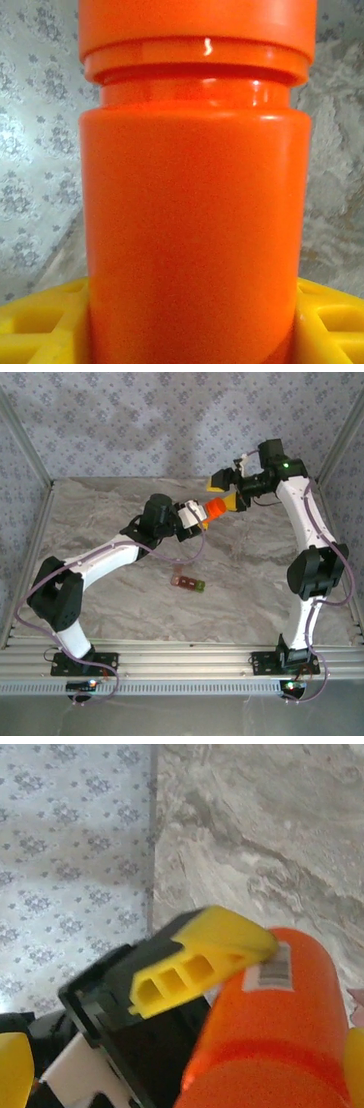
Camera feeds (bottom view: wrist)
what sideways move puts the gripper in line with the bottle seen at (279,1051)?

0.9 inches right

